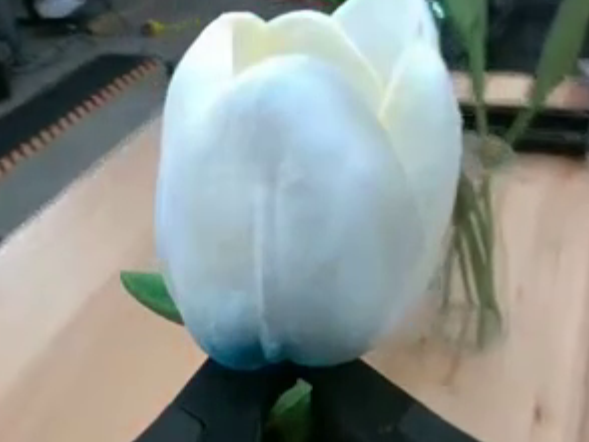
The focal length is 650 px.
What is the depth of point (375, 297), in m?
0.086
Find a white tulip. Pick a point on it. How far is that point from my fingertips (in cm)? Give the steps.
Where the fingertips would meet: at (280, 353), depth: about 11.0 cm
White tulip: at (307, 205), depth: about 8.2 cm
Ahead = object depth - fingertip depth = 8.2 - 11.0 = -2.8 cm
Right of the fingertips: about 0.1 cm
Down from the fingertips: about -2.4 cm
Total distance = sqrt(ahead^2 + right^2 + down^2) = sqrt((-2.8)^2 + 0.1^2 + (-2.4)^2) = 3.7 cm
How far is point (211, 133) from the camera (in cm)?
8.5
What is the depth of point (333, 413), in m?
0.073
